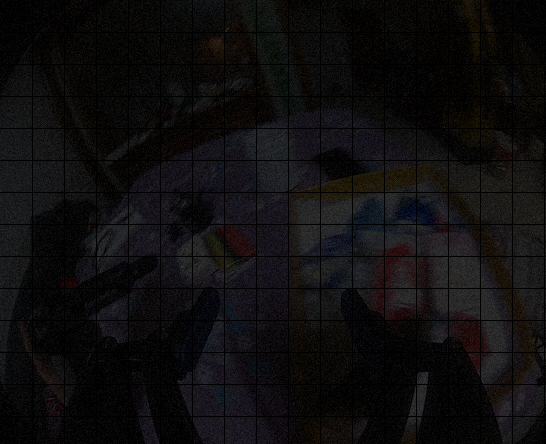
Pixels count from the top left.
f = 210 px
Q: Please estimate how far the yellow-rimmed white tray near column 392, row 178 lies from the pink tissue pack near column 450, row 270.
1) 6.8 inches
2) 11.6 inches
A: 1)
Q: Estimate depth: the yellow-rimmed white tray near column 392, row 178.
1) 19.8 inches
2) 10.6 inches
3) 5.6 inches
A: 2)
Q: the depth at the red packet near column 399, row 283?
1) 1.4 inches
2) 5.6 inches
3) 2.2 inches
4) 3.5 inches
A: 2)
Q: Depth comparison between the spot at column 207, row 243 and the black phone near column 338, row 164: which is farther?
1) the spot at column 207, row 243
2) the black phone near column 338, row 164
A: 2)
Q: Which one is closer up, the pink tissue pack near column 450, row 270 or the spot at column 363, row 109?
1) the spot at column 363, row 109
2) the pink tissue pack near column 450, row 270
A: 2)
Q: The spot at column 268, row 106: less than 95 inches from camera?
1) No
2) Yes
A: 2)
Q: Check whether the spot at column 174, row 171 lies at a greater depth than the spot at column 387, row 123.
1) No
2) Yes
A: 1)
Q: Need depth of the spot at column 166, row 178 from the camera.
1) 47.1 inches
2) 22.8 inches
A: 2)
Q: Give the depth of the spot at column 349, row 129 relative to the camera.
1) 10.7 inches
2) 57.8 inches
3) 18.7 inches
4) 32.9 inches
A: 3)
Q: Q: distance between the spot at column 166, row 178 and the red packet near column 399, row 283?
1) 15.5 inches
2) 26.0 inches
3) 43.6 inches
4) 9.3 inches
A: 2)
